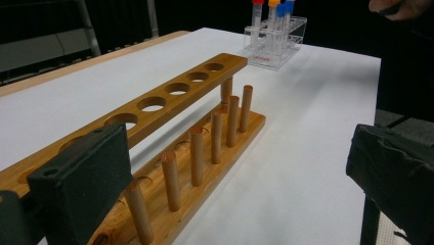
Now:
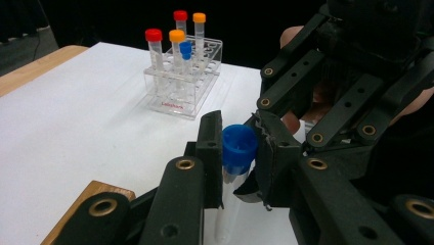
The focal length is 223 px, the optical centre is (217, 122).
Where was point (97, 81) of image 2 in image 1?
[203, 46]
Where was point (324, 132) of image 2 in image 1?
moved
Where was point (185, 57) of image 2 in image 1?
[280, 15]
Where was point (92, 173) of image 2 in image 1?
hidden
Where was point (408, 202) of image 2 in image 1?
on the gripper
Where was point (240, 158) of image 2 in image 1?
moved
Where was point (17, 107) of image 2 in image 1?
[154, 53]
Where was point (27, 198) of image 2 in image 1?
hidden
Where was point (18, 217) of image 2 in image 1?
hidden
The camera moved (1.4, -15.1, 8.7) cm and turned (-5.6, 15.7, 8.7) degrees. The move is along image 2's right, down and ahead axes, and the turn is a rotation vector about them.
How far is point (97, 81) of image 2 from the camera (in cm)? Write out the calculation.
Match in image 1: (203, 46)
Lens distortion: small
Without the rotation = (203, 46) rotated by (5.6, -15.7, -8.7) degrees = (122, 23)
Shift in y = 23 - 81 = -58 px
Pixels from centre = 23 - 122 = -99 px
Depth = (focal length * move down - pixels from centre * move ahead) / shift = (223 * (-15.1) - (-99) * 8.7) / (-58) = (-3367.3 - (-861.3)) / (-58) = -2506 / (-58) = 43.2 cm
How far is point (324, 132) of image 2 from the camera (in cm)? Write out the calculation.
Match in image 1: it moved, so can't triangulate
Depth by eye ~ 10.5 cm
